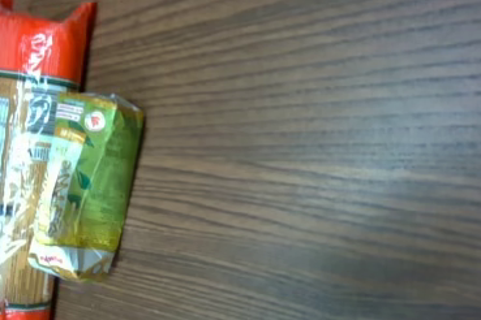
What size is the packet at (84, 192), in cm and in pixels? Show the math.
Actual size ≈ 13.0 cm
Opposite edges: (68, 279), (103, 96)
Size in the image = √((103 − 68)² + (279 − 96)²) = 186 px
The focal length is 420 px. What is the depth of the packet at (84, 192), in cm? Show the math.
Depth = focal length × actual size / size in the image = 420 × 13.0 / 186 = 29.4 cm
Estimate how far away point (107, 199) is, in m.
0.309
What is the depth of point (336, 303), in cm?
26.3
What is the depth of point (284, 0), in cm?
27.3
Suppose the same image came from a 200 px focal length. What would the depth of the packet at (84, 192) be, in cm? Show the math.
Depth = focal length × actual size / size in the image = 200 × 13.0 / 186 = 14.0 cm
